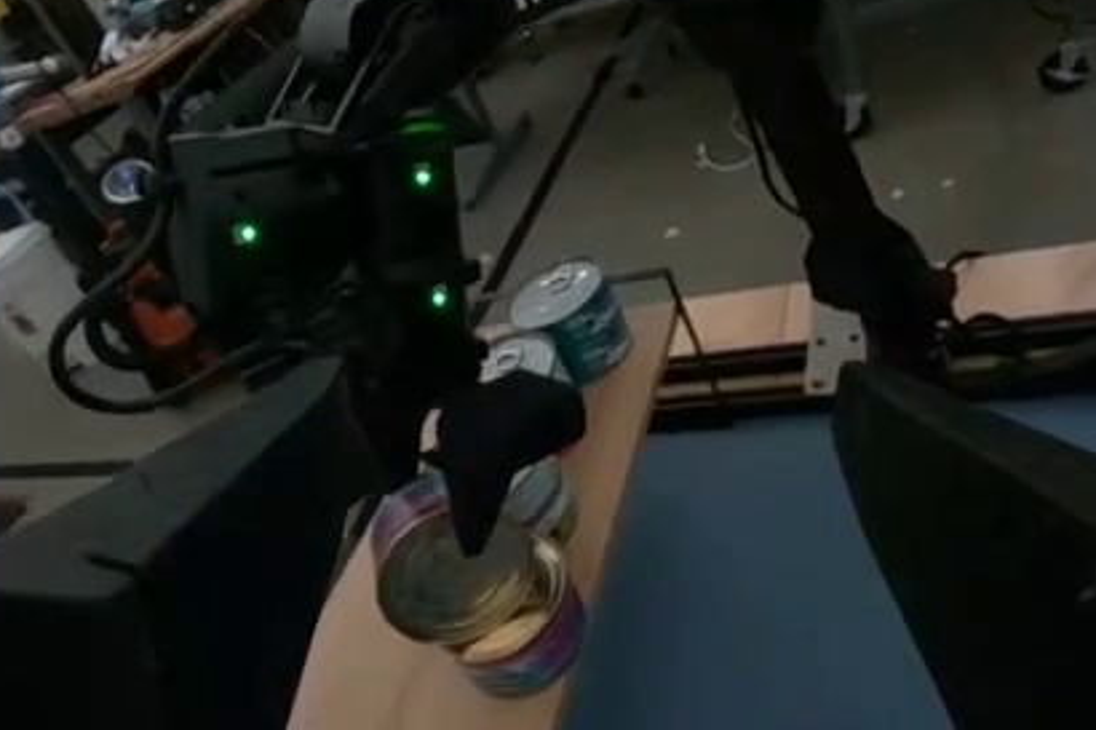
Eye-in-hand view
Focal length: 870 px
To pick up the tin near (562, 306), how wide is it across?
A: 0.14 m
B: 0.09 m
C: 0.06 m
C: 0.06 m
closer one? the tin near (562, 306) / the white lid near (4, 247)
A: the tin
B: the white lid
A: the tin
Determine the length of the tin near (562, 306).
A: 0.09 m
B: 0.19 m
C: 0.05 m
A: 0.09 m
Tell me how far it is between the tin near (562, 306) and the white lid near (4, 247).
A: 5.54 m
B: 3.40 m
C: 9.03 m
B: 3.40 m
